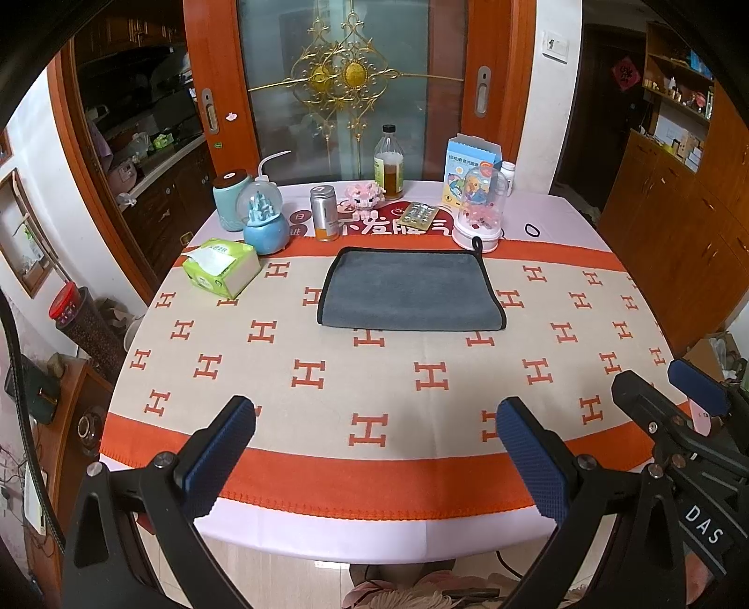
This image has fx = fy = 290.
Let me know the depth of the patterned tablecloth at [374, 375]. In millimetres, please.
Depth: 398 millimetres.

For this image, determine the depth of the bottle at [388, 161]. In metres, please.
Its depth is about 0.620 metres.

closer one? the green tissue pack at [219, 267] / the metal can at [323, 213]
That's the green tissue pack.

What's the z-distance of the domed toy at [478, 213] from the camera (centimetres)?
The depth is 51.9 centimetres.

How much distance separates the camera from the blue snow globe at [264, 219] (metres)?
It's about 0.526 metres away.

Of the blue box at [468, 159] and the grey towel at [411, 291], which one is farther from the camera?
The blue box, by depth.

